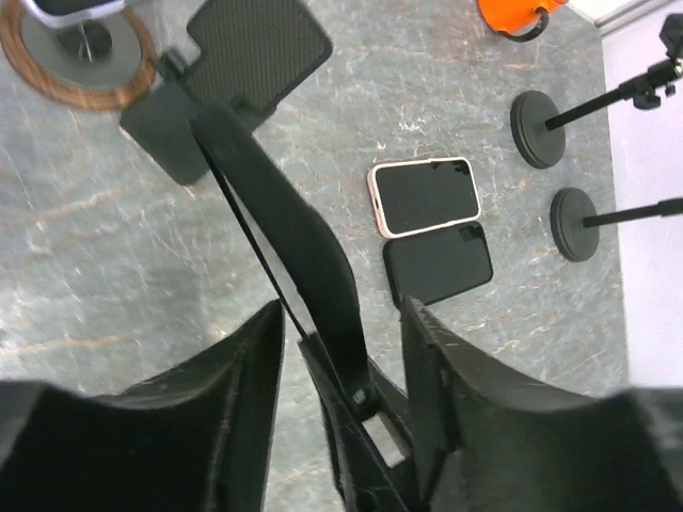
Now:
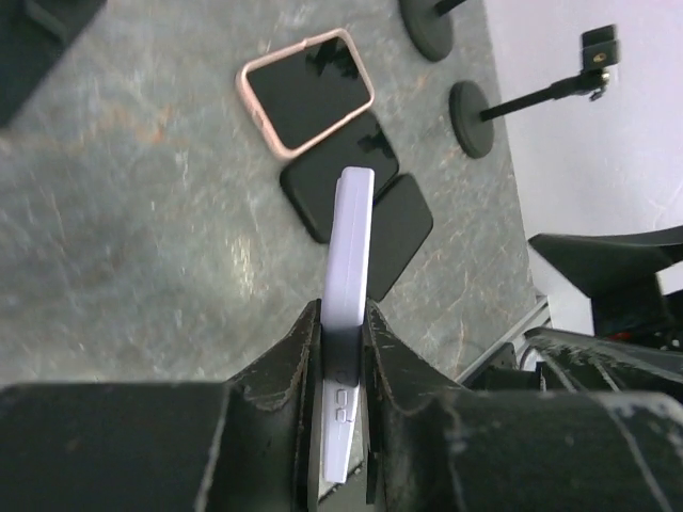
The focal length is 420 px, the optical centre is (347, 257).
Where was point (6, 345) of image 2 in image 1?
[159, 322]
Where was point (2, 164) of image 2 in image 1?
[188, 207]
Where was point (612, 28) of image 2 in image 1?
out of view
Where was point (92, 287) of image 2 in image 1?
[217, 297]
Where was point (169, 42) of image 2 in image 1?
[309, 139]
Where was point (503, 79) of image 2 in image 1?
[620, 190]
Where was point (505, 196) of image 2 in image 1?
[606, 305]
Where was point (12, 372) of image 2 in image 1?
[157, 341]
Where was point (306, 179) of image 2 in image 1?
[393, 252]
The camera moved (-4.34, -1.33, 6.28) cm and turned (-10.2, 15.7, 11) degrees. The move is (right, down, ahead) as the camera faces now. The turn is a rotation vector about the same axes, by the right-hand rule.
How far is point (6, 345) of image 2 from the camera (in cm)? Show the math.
In image 1: (159, 322)
Lens distortion: small
Without the rotation = (159, 322) rotated by (10.2, -15.7, -11) degrees = (16, 304)
Parallax in y = 304 - 345 = -41 px
Pixels from centre = 304 - 257 = 47 px
Depth = (focal length × move down - pixels from centre × move ahead) / parallax = (420 × (-1.33) - 47 × 6.28) / (-41) = (-558.6 - 295.16) / (-41) = -853.76 / (-41) = 20.8 cm
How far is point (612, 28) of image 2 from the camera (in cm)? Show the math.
In image 1: out of view, so can't triangulate
Depth by eye ≈ 47.7 cm
